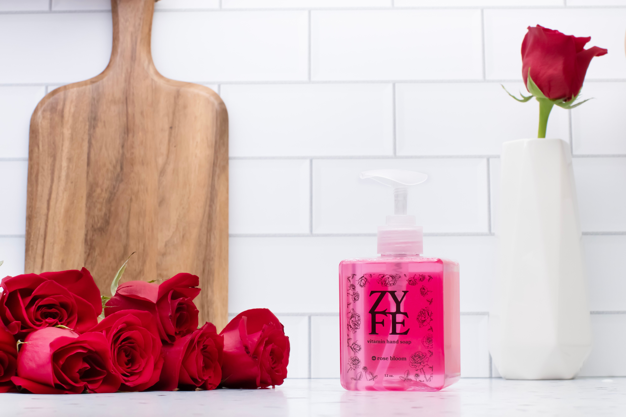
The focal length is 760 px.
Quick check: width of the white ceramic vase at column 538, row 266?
73 millimetres or so.
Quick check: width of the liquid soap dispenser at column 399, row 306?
89 millimetres or so.
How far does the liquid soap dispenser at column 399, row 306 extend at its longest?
Roughly 166 millimetres.
